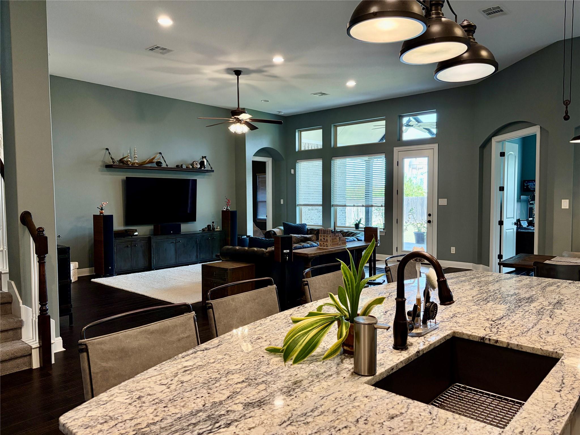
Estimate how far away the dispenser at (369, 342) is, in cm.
141.5
